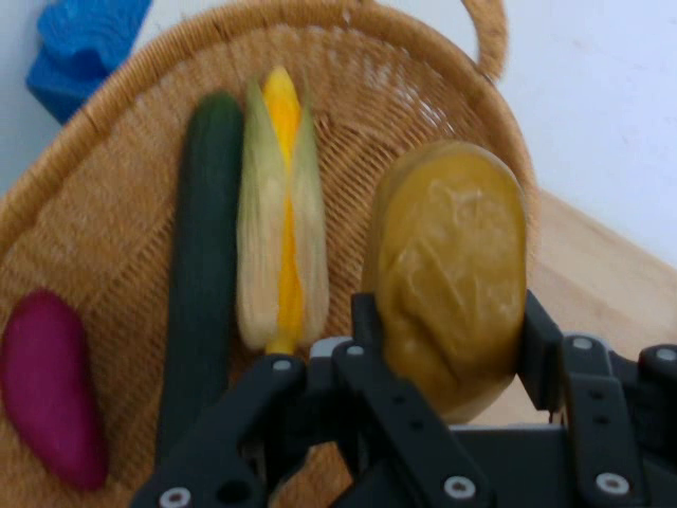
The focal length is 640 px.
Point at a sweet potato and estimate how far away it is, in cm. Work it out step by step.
Position in the image: (48, 386)
Endpoints: (30, 294), (65, 482)
Apparent size = √((65 − 30)² + (482 − 294)²) = 191 px
Real size ≈ 10.9 cm
Distance from the camera = focal length × real size ÷ apparent size = 640 × 10.9 ÷ 191 = 36.5 cm
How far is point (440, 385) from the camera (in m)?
0.173
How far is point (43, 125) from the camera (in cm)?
60.5
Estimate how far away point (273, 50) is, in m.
0.409
